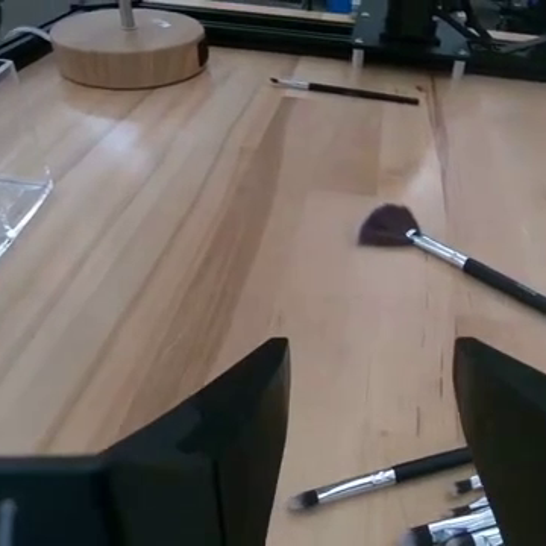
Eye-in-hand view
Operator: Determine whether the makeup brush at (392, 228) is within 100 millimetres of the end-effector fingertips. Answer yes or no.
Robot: No
